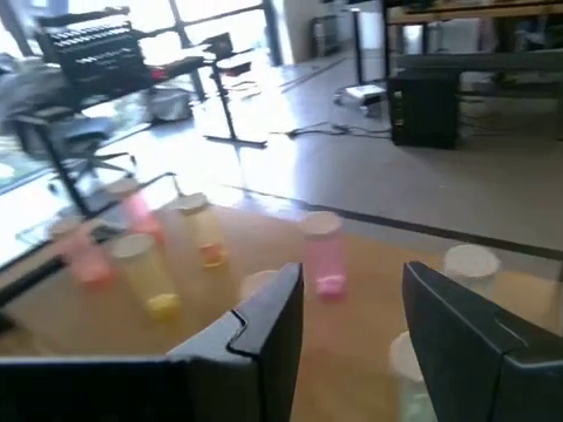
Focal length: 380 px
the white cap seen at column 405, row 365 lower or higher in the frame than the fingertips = lower
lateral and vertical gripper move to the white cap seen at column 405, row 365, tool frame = right 0.023 metres, then down 0.059 metres
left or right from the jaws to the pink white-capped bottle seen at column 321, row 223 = left
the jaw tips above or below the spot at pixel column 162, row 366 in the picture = above
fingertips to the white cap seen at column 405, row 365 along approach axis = 0.029 metres
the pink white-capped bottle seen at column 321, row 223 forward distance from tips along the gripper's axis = 0.138 metres
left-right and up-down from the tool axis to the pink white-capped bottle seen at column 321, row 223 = left 0.012 metres, then down 0.040 metres
